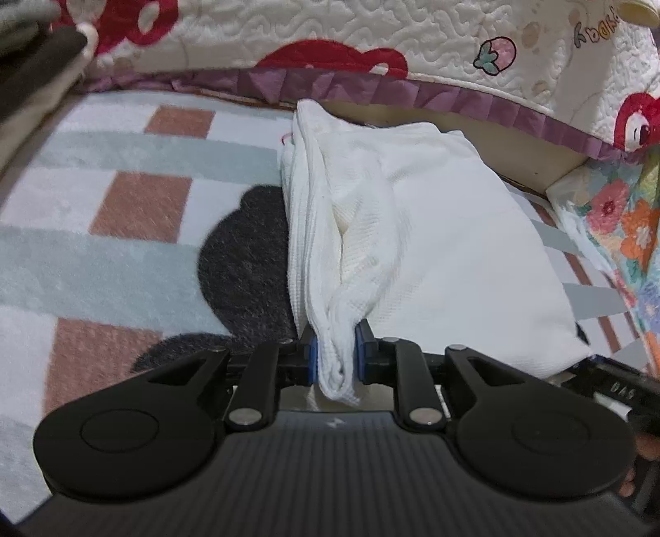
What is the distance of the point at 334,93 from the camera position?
0.370 meters

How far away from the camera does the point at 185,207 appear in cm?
21.2

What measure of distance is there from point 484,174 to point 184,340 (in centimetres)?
30.8

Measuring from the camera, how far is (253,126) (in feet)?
1.037

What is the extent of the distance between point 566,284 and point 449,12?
0.419 m

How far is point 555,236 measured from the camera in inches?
18.30

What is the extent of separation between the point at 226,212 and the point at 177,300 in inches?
3.24

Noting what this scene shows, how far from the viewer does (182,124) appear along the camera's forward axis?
0.905 feet

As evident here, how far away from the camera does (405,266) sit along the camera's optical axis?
0.649ft

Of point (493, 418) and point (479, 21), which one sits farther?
point (479, 21)

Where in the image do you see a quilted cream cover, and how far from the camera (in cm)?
(371, 37), 31.2 cm

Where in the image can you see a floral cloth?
(619, 223)

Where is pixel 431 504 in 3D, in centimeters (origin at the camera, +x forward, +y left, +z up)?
(3.7, -1.6, -4.1)

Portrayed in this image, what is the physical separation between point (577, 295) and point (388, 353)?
17.63 inches

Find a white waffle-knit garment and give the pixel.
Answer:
[433, 231]

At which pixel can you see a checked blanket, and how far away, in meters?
(123, 247), 0.172 meters

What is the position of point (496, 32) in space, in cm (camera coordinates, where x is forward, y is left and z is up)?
(30.3, -23.0, 31.7)

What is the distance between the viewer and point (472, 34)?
30.9 centimetres

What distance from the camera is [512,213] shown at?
255mm

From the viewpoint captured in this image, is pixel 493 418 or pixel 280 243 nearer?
pixel 493 418

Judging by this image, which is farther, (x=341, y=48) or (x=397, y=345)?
(x=341, y=48)
